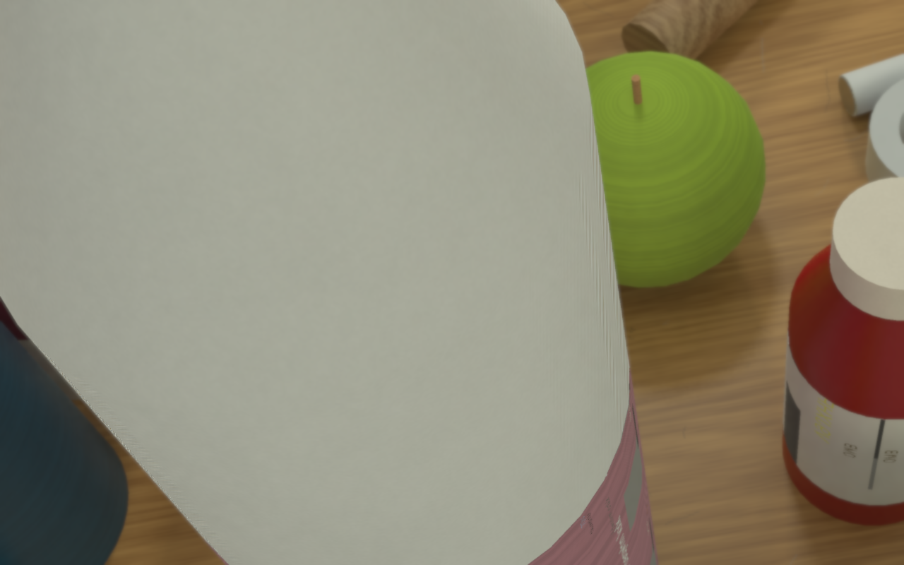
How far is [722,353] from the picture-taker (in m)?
0.424

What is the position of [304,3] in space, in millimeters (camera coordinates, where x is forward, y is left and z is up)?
(150, 16, 30)

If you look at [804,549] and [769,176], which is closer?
[804,549]

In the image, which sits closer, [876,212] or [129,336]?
[129,336]

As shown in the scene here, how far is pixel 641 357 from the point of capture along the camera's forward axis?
0.428 meters

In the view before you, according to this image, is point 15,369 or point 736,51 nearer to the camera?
point 15,369

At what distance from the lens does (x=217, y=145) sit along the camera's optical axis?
0.504ft

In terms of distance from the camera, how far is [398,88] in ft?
0.522

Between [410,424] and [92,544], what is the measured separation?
0.260 m

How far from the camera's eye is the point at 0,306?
1.336 feet

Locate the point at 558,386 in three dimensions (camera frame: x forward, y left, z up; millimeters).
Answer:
(203, -16, -15)

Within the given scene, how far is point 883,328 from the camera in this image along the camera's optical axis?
0.313 metres

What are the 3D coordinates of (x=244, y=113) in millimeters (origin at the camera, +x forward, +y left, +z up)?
(152, 23, 19)

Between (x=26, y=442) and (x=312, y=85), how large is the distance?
0.248 meters

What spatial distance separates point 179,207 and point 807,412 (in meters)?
0.234

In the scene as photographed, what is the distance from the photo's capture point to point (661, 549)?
1.294 ft

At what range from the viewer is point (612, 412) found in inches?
9.19

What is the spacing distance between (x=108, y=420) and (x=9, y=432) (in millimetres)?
184

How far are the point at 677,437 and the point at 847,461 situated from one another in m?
0.065

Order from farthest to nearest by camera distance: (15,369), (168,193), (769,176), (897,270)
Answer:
(769,176)
(15,369)
(897,270)
(168,193)

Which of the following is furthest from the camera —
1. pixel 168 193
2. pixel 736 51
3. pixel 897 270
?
pixel 736 51

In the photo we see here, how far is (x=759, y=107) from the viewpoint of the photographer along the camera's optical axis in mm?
471

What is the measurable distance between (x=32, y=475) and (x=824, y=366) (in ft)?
0.692
